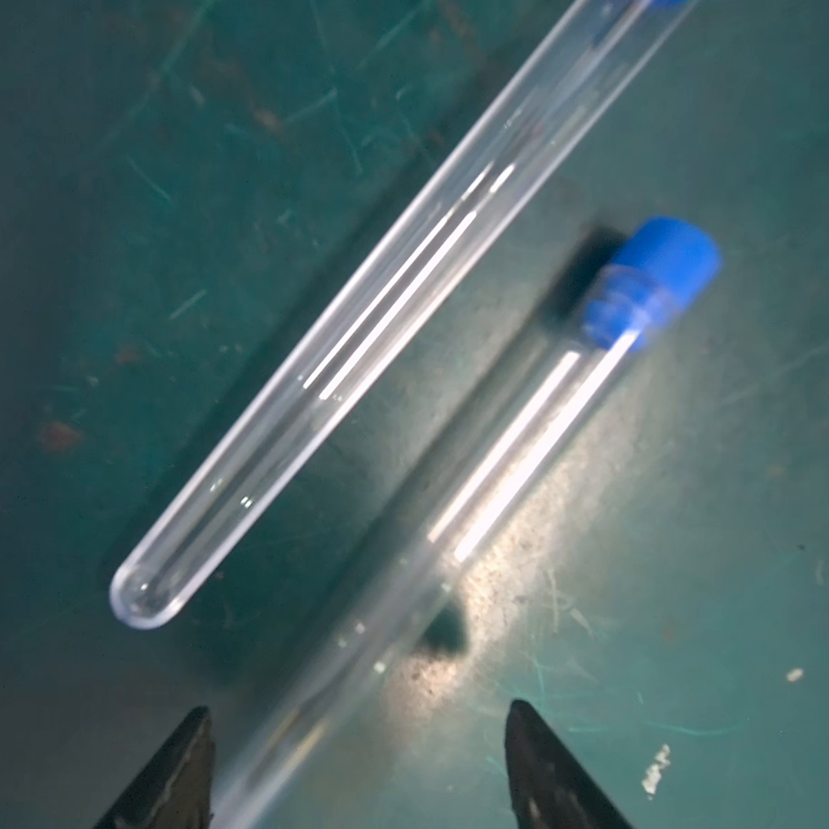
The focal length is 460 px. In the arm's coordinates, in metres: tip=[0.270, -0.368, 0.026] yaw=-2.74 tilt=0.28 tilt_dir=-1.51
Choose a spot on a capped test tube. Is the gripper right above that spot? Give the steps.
Capped test tube: pixel (494, 489)
Where the gripper would land: (356, 658)
Gap right in the picture ~ 0.031 m
Gap up in the picture ~ 0.037 m
Picture right, in the arm's axes = (cos(yaw), sin(yaw)) = (cos(-2.74), sin(-2.74)) = (-0.920, -0.391)
Picture up, in the arm's axes = (-sin(yaw), cos(yaw)) = (0.391, -0.920)
Move = gap right * picture right + gap up * picture up = 0.031 * (-0.920, -0.391) + 0.037 * (0.391, -0.920) = (-0.014, -0.046) m
Target = tip + move = (0.270, -0.368) + (-0.014, -0.046) = (0.256, -0.414) m
Distance to move = sqrt((-0.014)**2 + (-0.046)**2) = 0.048 m
Lined up (within 0.02 m)? 0.048 >= 0.02, so no
